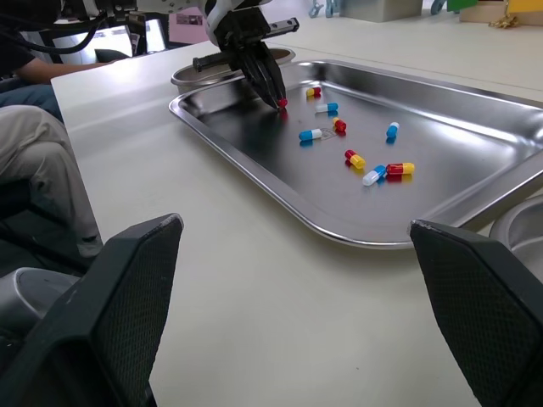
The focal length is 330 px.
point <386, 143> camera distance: 26.9 centimeters.
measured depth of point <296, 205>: 17.3 centimeters.
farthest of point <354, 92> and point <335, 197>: Point <354, 92>.
